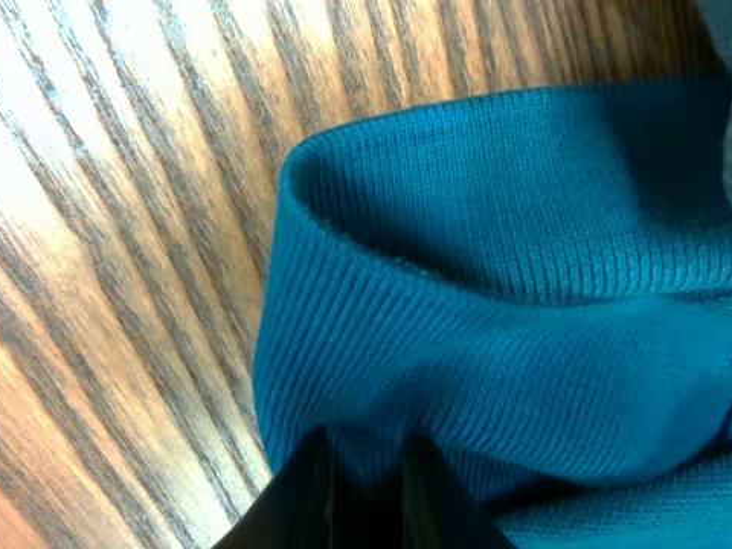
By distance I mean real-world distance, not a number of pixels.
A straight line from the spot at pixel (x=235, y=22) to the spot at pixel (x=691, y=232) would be 8 centimeters long.
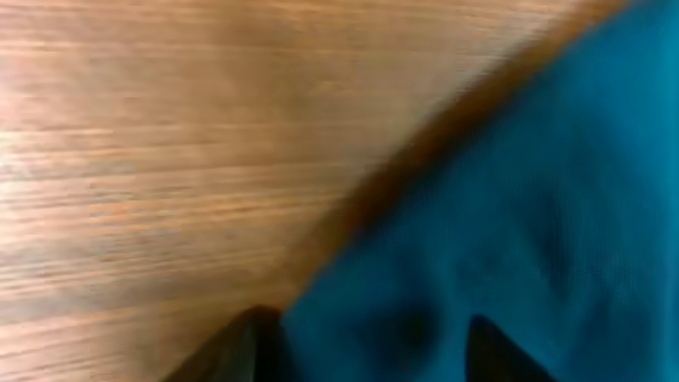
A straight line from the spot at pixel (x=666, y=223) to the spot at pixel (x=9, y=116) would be 16 centimeters long.
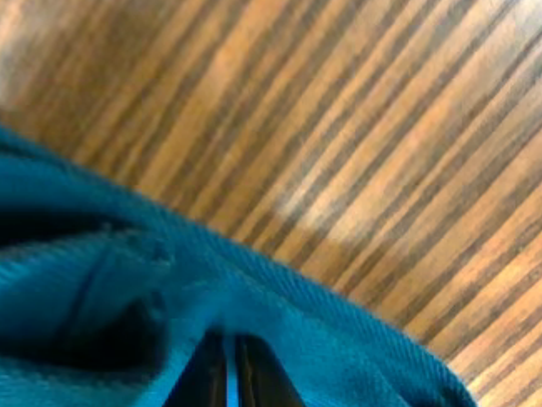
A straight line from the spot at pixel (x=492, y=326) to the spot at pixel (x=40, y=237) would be 9 centimeters long.
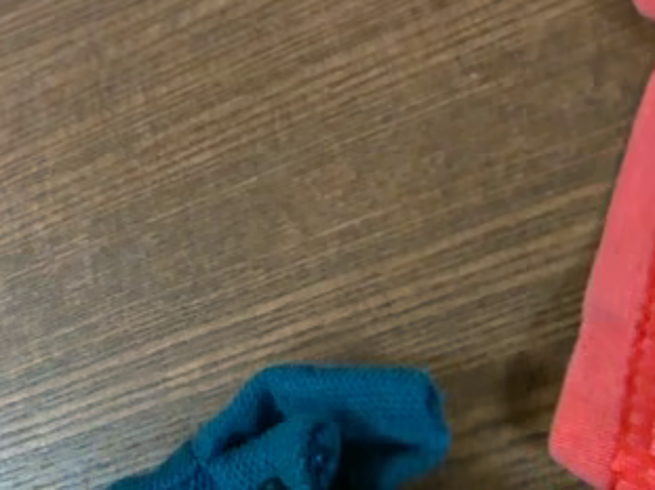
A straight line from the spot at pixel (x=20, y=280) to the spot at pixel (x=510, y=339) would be 10 centimeters long.
